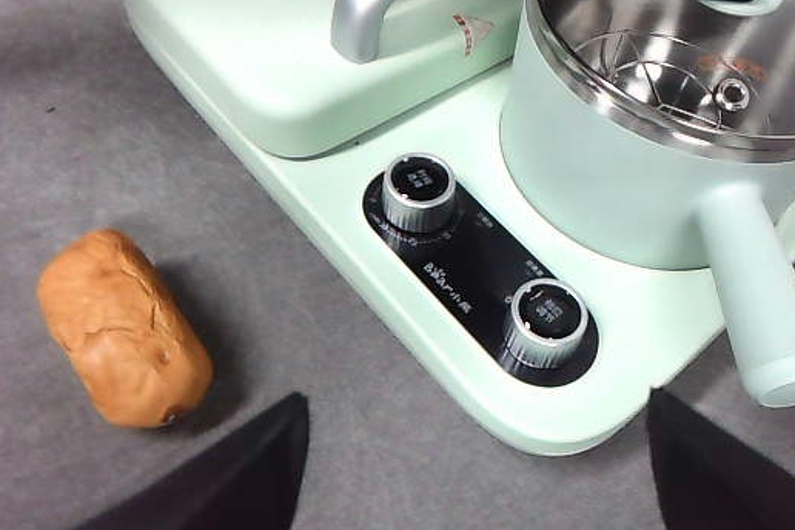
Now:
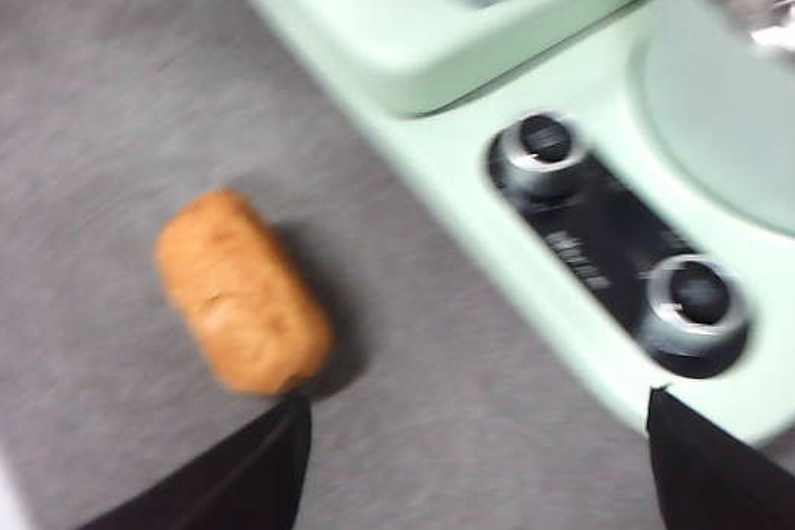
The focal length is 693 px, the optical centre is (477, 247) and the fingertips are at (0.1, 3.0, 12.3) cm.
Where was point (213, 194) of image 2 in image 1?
[98, 233]
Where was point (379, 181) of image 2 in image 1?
[266, 220]
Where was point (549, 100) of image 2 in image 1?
[425, 146]
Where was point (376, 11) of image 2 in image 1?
[267, 62]
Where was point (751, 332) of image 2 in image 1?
[594, 345]
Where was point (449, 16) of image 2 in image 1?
[334, 68]
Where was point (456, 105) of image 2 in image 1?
[341, 149]
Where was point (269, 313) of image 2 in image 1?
[152, 346]
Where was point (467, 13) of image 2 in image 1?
[351, 66]
